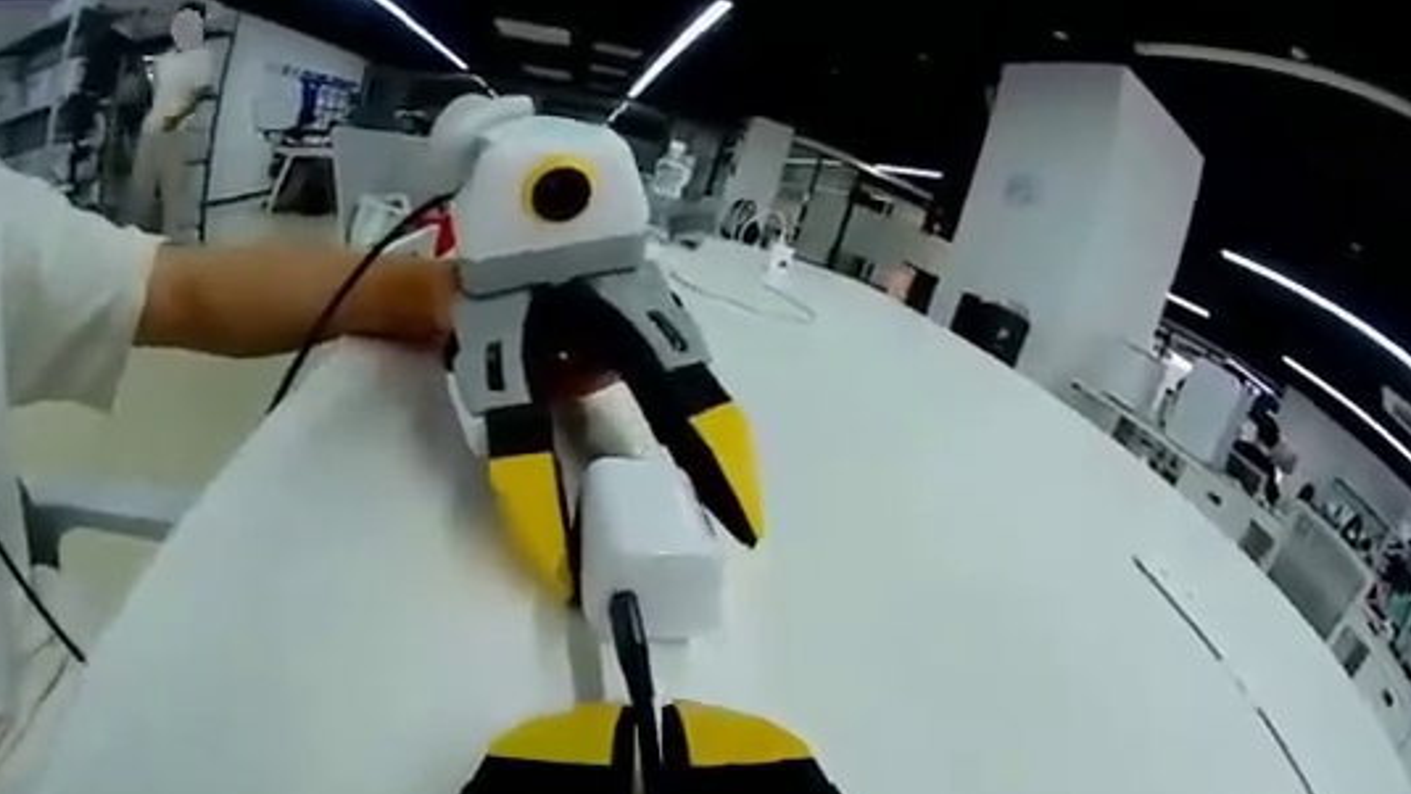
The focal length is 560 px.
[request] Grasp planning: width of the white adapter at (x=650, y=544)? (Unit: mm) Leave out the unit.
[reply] 38
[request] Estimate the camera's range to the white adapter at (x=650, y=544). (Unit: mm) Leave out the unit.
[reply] 147
